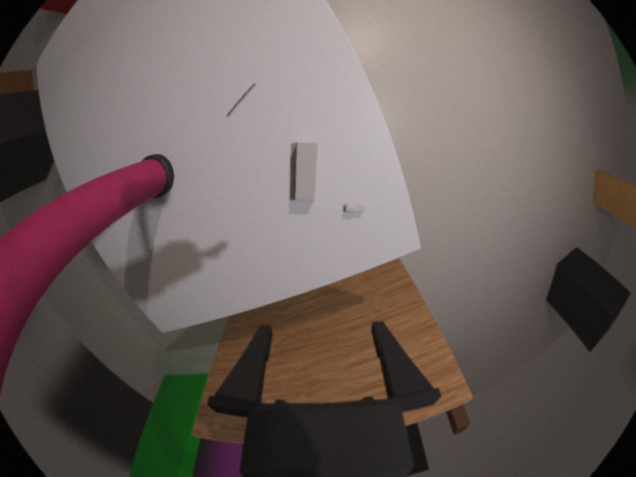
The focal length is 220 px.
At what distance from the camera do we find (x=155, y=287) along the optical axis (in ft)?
1.63

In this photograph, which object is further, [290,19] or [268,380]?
[268,380]

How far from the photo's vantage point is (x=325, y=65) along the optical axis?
11.67 inches

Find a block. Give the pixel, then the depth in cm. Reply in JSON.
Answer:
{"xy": [306, 171], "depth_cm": 36.2}

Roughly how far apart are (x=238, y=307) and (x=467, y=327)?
199.5cm

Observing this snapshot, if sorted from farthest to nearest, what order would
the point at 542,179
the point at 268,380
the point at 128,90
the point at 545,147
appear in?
1. the point at 542,179
2. the point at 545,147
3. the point at 268,380
4. the point at 128,90

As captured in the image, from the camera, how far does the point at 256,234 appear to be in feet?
1.42

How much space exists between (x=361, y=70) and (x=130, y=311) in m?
2.31

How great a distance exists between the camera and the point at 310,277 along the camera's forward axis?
0.48 m

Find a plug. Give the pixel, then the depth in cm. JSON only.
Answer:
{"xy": [355, 208], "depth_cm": 40.2}

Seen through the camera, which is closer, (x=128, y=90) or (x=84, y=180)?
(x=128, y=90)

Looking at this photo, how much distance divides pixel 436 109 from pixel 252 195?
1.00 meters

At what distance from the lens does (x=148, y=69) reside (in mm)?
263

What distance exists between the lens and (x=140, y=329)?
156.1 cm

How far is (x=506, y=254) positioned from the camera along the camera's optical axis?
1267 mm

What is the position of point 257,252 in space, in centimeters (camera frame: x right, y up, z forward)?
(-12.4, -3.0, 45.3)

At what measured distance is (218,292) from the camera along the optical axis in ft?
1.64

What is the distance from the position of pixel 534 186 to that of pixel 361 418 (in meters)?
1.83

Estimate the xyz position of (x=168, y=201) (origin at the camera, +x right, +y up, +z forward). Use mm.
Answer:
(-313, 78, 394)
